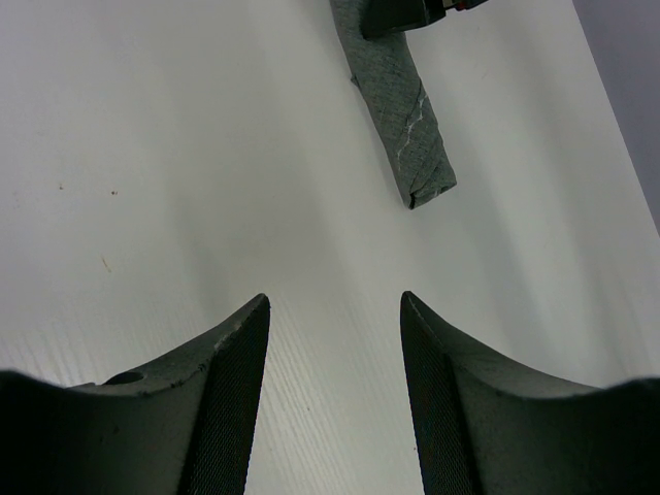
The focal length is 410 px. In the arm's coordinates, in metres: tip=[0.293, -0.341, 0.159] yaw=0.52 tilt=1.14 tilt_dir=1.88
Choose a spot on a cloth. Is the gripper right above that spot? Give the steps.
Cloth: at (382, 64)
Going straight down, the gripper lands at: (247, 317)
Offset right in the picture ≈ 0.090 m
Offset up in the picture ≈ 0.200 m
Picture right, in the arm's axes = (cos(yaw), sin(yaw)) = (cos(0.52), sin(0.52)) = (0.868, 0.497)
Picture up, in the arm's axes = (-sin(yaw), cos(yaw)) = (-0.497, 0.868)
Move = offset right × picture right + offset up × picture up = 0.090 × (0.868, 0.497) + 0.200 × (-0.497, 0.868) = (-0.021, 0.218) m
Goal = tip + move = (0.293, -0.341) + (-0.021, 0.218) = (0.272, -0.123) m
Length of the move = √((-0.021)² + 0.218²) = 0.219 m
Lined up (within 0.02 m)? 0.219 ≥ 0.02, so no
